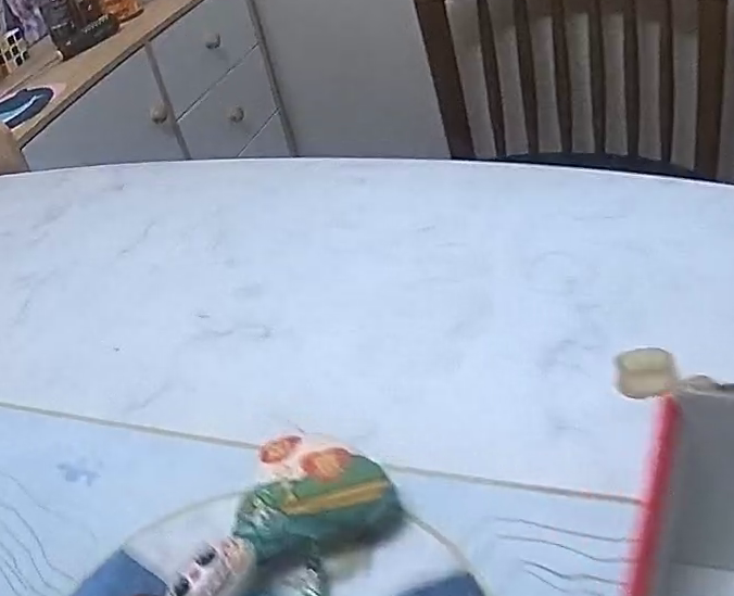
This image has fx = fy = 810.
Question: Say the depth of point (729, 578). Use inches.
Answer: 12.7 inches.

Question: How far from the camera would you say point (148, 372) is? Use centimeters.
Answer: 53.5 centimeters.

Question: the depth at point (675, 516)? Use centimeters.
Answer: 31.2 centimeters.

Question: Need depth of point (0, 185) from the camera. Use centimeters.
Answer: 86.9 centimeters.

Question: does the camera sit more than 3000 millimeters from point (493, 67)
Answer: No.

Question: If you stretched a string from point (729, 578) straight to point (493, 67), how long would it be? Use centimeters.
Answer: 101.7 centimeters.

